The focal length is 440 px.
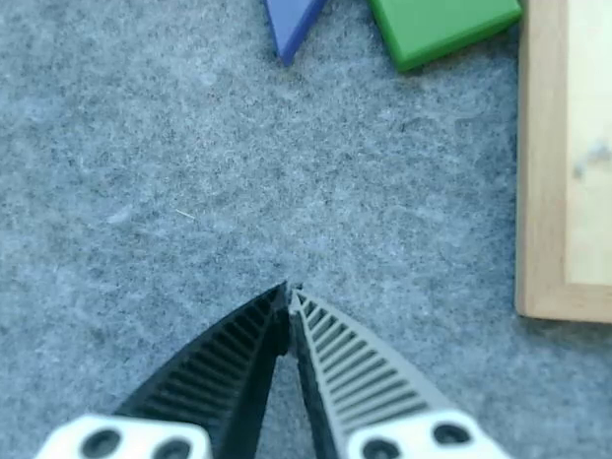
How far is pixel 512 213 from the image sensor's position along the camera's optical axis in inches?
4.94

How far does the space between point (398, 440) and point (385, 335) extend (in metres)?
0.057

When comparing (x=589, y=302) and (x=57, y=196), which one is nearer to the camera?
(x=589, y=302)

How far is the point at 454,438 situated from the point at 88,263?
11.7 cm

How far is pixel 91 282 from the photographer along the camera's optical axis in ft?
0.459

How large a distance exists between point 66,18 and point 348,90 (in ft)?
0.318

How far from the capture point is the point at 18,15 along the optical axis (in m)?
0.150

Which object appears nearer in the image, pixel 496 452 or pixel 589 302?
pixel 496 452

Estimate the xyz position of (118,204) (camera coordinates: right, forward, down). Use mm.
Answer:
(-59, 141, -8)

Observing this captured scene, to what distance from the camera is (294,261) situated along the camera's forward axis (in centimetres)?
13.2

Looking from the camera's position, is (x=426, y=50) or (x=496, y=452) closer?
(x=496, y=452)

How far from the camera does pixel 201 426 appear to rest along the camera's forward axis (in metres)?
0.079

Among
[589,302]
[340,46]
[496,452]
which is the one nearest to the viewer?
[496,452]

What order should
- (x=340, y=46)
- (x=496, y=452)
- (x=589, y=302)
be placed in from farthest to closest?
1. (x=340, y=46)
2. (x=589, y=302)
3. (x=496, y=452)

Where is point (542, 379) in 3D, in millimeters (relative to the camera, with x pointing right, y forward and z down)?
(64, 121, 41)

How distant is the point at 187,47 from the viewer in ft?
0.464

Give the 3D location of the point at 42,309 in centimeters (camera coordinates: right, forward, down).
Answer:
(-8.3, 14.1, 2.5)

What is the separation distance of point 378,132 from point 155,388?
9.1 cm

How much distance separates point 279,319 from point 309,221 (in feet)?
0.103

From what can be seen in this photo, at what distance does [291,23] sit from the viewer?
13.0 centimetres

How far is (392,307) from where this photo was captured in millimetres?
128

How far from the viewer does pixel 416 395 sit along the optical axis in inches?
3.32

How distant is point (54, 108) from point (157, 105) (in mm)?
35
